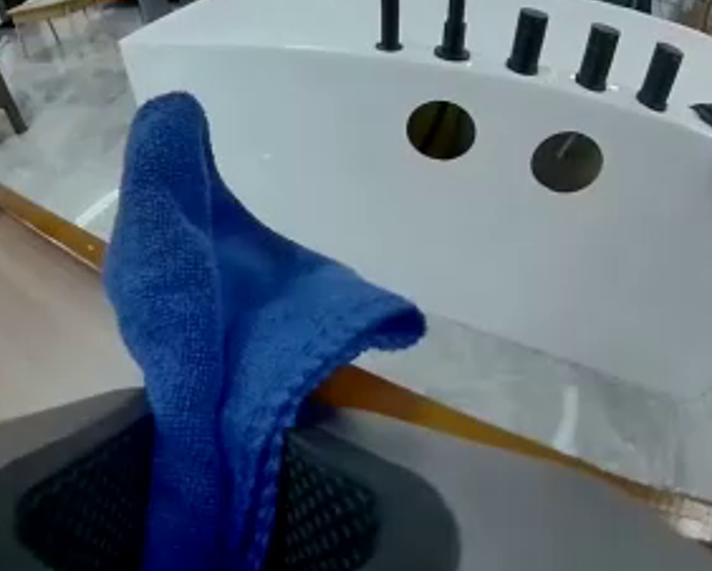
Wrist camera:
checking depth order, the point at column 332, row 135 or the point at column 198, row 486 nearer the camera?

The point at column 198, row 486 is the nearer one.

What's the range from the camera to the crumpled blue terry cloth located at column 210, row 299 in mm? A rough figure will do.

Its depth is about 93 millimeters.

Depth order question: does the point at column 135, row 329 come after the point at column 69, row 59 going away from the camera?

No.

